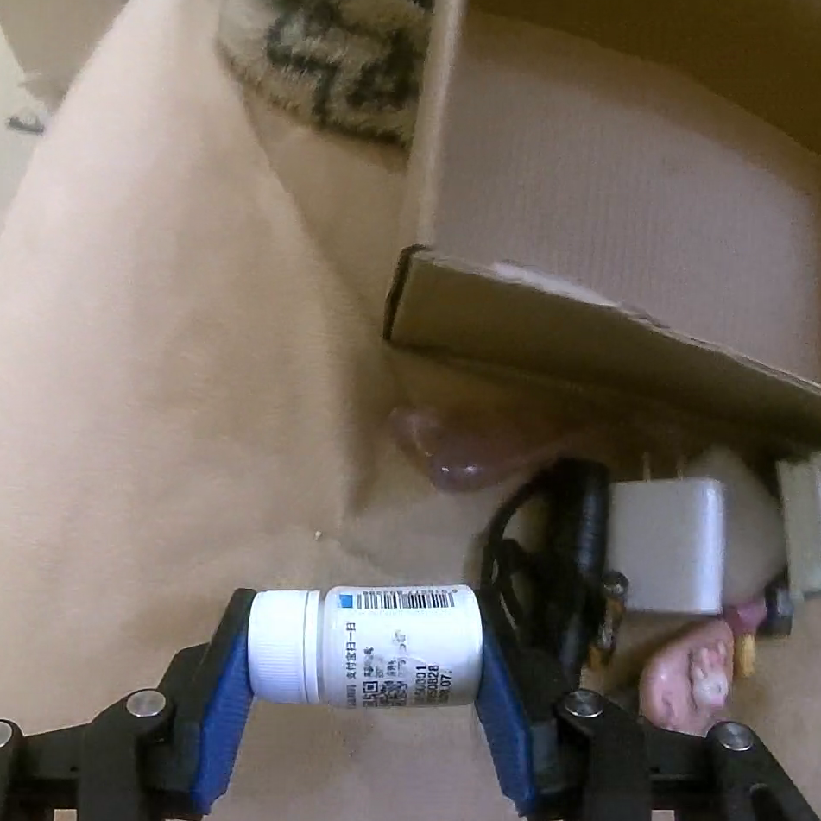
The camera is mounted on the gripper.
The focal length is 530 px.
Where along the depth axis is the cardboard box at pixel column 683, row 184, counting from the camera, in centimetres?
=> approx. 18.7 cm
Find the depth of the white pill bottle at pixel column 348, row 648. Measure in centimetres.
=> approx. 9.6 cm
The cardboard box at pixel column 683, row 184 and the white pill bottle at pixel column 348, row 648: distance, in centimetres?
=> approx. 23.9 cm
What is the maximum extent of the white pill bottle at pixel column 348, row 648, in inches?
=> approx. 1.8 in
